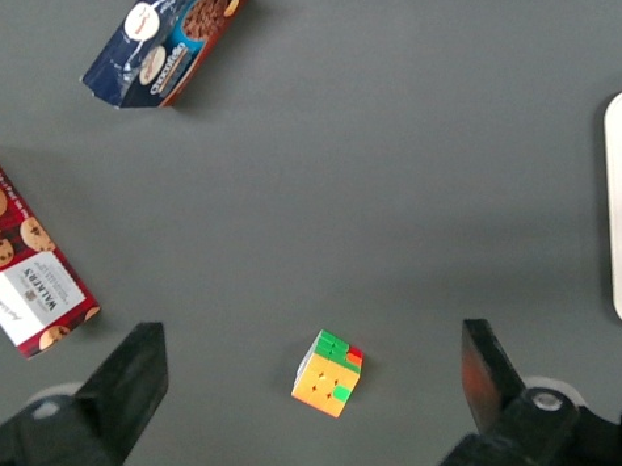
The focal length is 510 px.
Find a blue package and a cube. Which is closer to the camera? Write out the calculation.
Blue package: at (165, 24), depth ≈ 44.3 cm
Cube: at (327, 373), depth ≈ 52.0 cm
Depths: 44.3 < 52.0
Closer: blue package
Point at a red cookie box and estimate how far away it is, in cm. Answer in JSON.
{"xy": [7, 250], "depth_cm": 52.7}
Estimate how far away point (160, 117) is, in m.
0.567
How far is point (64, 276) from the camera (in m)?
0.569
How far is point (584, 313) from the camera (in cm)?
56.5
